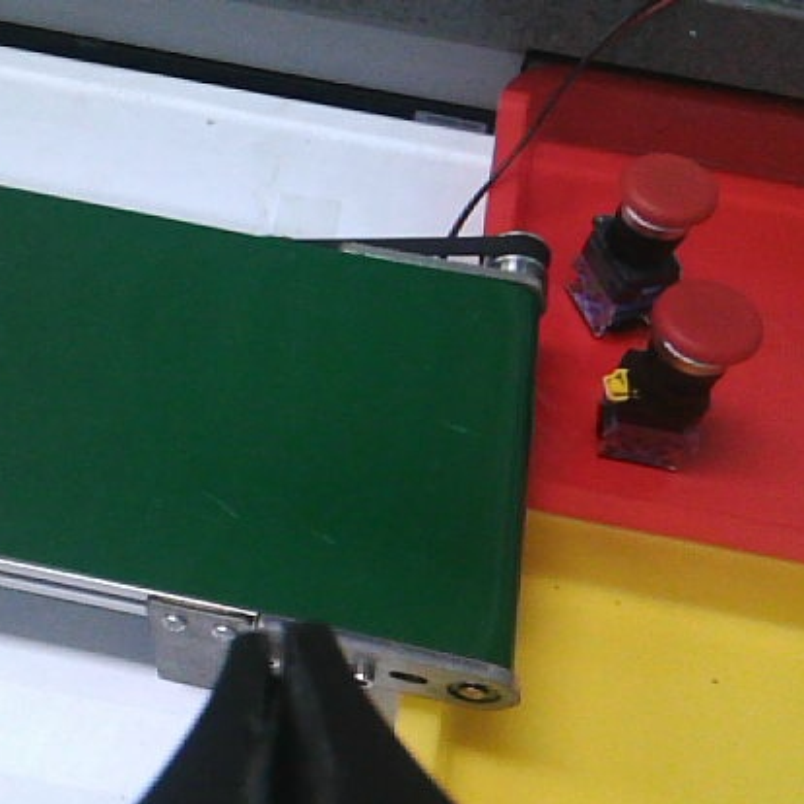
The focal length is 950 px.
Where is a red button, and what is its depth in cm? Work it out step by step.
Location: (670, 193)
Edges: (622, 191), (717, 191)
Span in the image = 717 - 622 = 95 px
Real span ≈ 3.7 cm
Distance from the camera = focal length · real span / span in the image = 950 · 3.7 / 95 = 37.0 cm
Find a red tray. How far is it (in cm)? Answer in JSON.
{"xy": [795, 474], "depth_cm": 39.9}
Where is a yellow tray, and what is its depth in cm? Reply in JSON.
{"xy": [692, 771], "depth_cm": 33.3}
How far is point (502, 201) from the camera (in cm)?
43.5
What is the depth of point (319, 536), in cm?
30.0
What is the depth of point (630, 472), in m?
0.395
